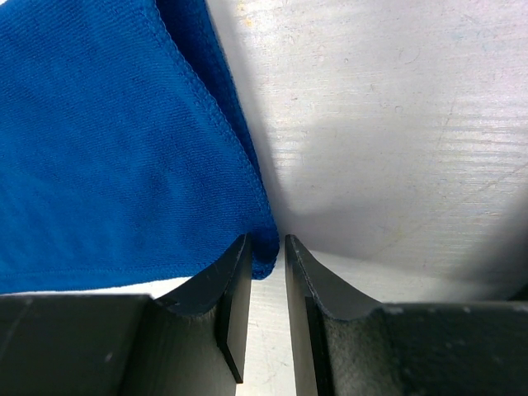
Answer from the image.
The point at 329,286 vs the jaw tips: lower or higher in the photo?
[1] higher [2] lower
[2]
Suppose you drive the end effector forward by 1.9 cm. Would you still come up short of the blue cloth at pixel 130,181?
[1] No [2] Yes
[2]
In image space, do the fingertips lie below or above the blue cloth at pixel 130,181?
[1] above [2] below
[2]
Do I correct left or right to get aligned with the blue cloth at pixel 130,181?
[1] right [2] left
[2]
